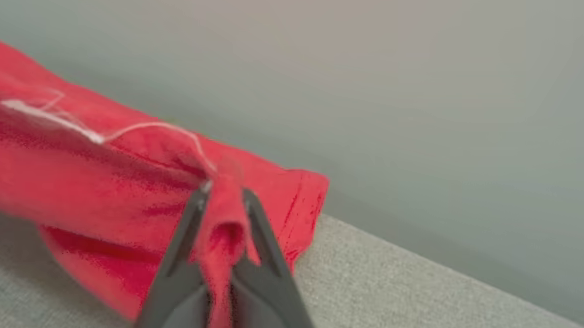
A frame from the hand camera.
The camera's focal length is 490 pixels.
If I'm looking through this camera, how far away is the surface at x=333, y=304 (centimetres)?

Roughly 23.0 centimetres

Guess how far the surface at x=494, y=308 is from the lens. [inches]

Roughly 10.2 inches

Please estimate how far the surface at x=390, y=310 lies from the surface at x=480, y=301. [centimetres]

Roughly 5.1 centimetres

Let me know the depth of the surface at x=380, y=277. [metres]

Roughly 0.251 metres

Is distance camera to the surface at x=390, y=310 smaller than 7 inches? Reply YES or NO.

NO

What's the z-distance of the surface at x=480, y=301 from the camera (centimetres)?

Roughly 25.9 centimetres

